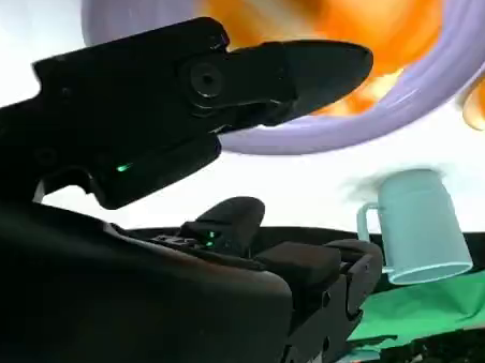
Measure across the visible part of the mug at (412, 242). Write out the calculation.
Physical span ≈ 11.2 cm
Edge pixels: (390, 175), (426, 282)
Span in the image = √((426 - 390)² + (282 - 175)²) = 113 px
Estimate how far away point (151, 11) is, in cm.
19.2
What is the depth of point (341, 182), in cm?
41.0
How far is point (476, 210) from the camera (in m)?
0.541
